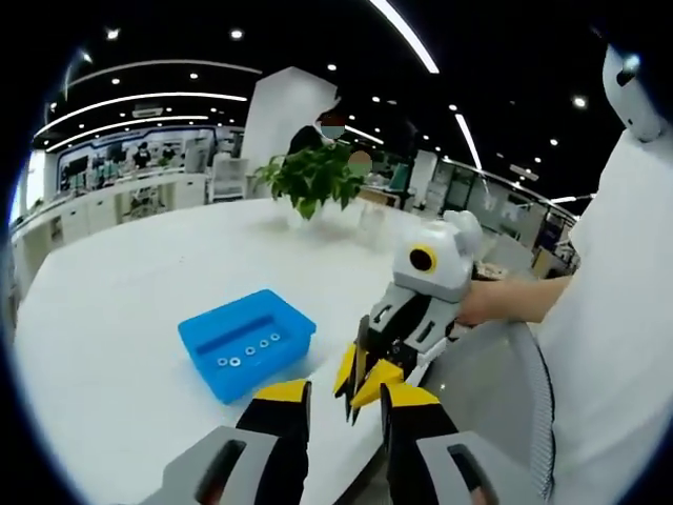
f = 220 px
Input: For this image, is the camera closer to the blue container seen at (247,342) or not, when compared with the potted plant seen at (317,178)?
Output: yes
Input: From where this photo was taken, how far away is the spot at (454,190)?
Output: 467.4 cm
Input: Work out which of the spot at (435,159) and the spot at (209,282) is closer to the camera.
Output: the spot at (209,282)
Input: Who's farther from the camera here, the spot at (376,276) or the spot at (241,450)?
Output: the spot at (376,276)
